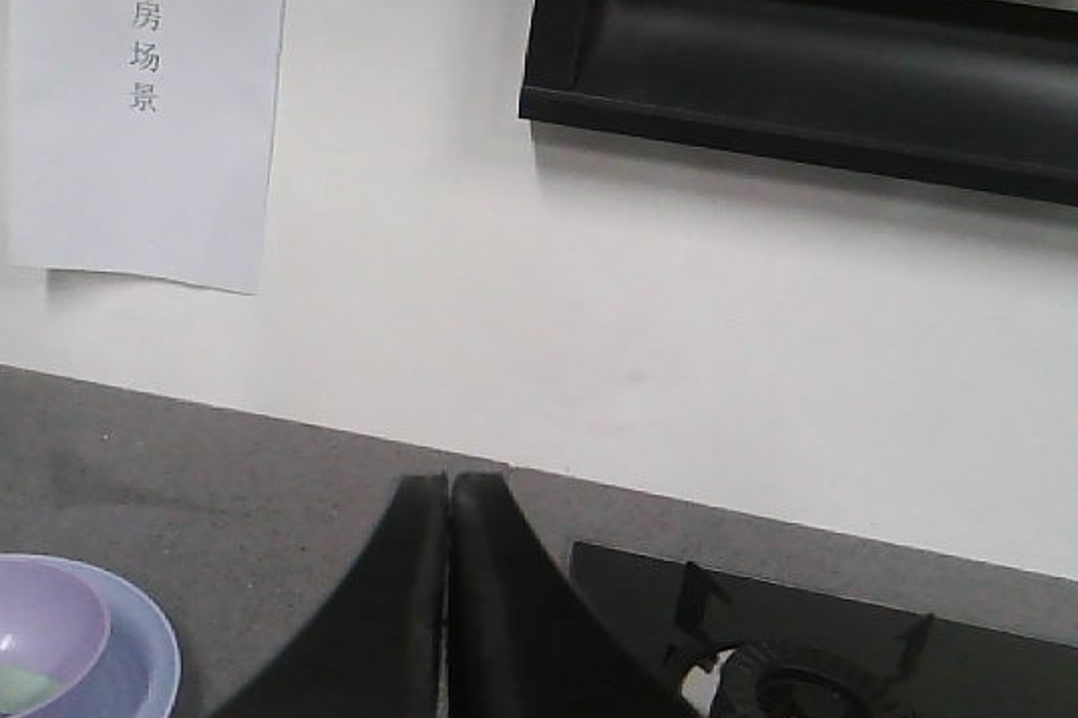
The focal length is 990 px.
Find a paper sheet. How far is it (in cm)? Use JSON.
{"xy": [143, 49], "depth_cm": 77.8}
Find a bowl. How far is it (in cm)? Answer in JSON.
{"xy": [5, 610], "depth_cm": 58.8}
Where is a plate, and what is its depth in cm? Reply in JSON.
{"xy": [129, 690], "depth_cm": 52.9}
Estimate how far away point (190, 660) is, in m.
0.578
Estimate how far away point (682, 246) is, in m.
0.783
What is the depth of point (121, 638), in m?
0.568
